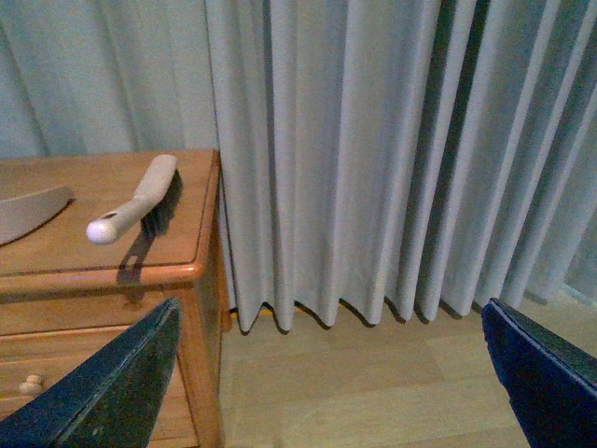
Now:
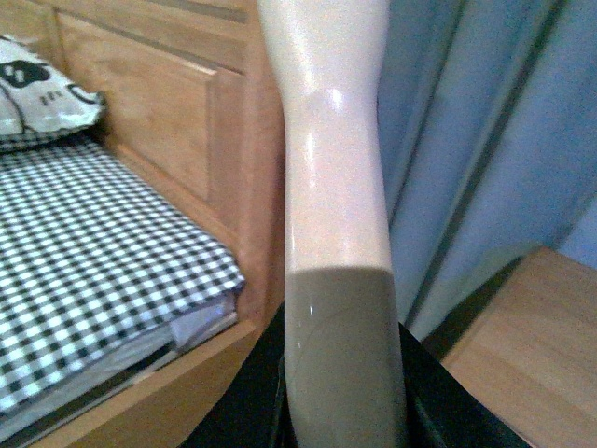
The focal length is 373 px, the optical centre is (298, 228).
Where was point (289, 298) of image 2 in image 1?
moved
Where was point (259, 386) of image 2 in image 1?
on the gripper
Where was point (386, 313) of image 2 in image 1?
on the gripper
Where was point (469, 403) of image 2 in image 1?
on the gripper
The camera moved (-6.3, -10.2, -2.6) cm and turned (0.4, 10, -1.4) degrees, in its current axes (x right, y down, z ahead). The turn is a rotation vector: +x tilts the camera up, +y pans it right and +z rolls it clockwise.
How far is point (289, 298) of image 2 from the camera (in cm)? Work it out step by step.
Same point in image 1: it moved, so can't triangulate
Depth ≈ 7.7 cm
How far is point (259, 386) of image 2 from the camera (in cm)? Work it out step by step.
Same point in image 1: it moves with the camera, so can't triangulate
Depth ≈ 6.7 cm
